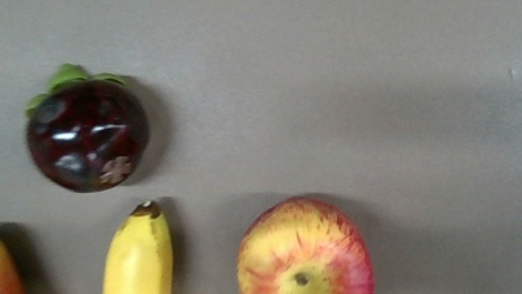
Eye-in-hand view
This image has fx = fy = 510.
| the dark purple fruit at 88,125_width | 0.057 meters |
